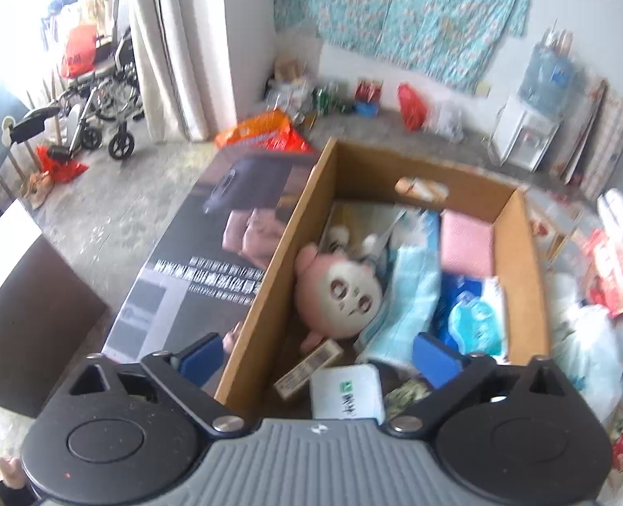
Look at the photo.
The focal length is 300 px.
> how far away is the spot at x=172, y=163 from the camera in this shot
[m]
1.264 metres.
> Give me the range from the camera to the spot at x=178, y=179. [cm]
119.8 centimetres.
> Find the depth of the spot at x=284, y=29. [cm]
140.8 centimetres.
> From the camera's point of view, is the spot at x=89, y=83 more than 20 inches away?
Yes.
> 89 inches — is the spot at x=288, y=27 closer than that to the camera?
Yes.
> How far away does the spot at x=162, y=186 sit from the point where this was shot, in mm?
1172 millimetres.
